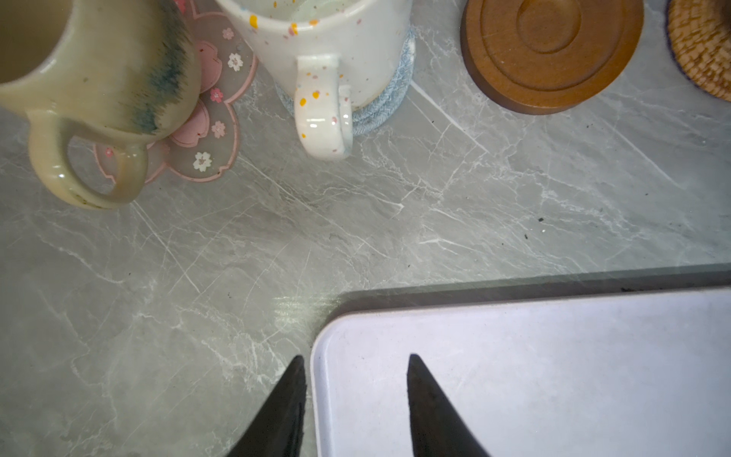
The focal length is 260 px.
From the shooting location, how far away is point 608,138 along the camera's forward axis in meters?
0.175

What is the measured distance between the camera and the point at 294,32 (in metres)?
0.091

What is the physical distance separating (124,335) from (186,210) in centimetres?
11.0

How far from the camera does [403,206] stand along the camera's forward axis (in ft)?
0.614

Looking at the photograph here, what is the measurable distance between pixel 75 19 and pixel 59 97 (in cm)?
3.4

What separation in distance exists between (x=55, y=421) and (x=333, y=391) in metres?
0.240

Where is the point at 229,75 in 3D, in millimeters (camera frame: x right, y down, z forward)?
(-96, -105, 195)

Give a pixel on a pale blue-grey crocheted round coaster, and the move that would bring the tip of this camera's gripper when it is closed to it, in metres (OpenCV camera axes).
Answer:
[380,111], offset (0.017, -0.125, 0.087)

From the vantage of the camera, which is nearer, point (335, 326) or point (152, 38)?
point (152, 38)

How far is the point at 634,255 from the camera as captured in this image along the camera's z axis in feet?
0.572

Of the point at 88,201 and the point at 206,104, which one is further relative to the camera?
the point at 206,104

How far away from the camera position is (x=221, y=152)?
197 mm

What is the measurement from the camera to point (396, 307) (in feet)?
0.619

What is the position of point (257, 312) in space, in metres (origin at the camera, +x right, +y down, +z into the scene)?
(-0.076, 0.064, 0.198)

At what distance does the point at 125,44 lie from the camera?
0.122m

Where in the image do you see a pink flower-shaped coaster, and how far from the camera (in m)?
(206, 130), 0.197 m

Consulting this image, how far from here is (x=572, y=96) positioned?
167mm

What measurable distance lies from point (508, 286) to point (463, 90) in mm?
134
